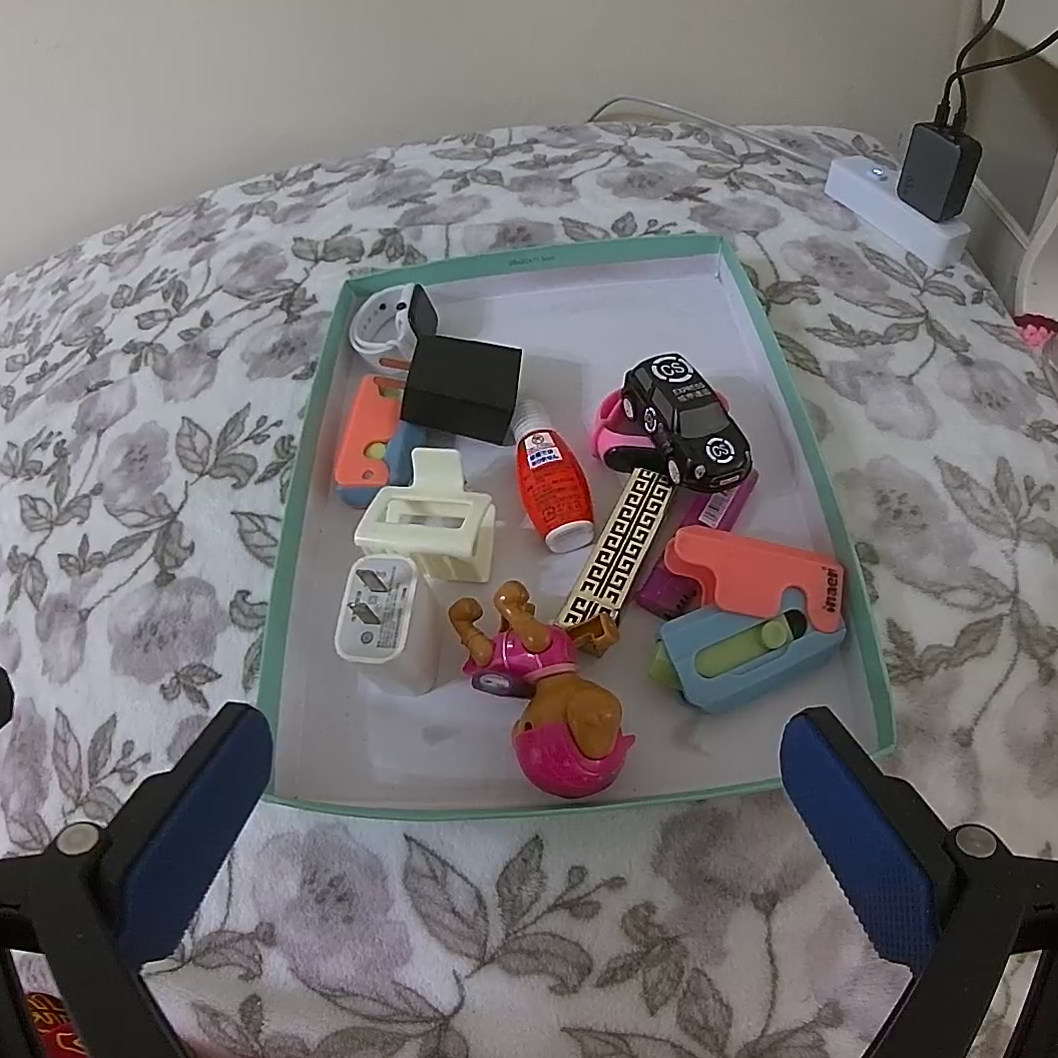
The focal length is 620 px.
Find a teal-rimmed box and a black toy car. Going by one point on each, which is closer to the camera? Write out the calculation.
Teal-rimmed box: pixel (640, 253), depth ≈ 33.8 cm
Black toy car: pixel (701, 448), depth ≈ 23.7 cm
Depths: 23.7 < 33.8
Closer: black toy car
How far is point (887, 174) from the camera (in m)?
0.360
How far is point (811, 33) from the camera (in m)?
0.395
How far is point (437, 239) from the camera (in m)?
0.396
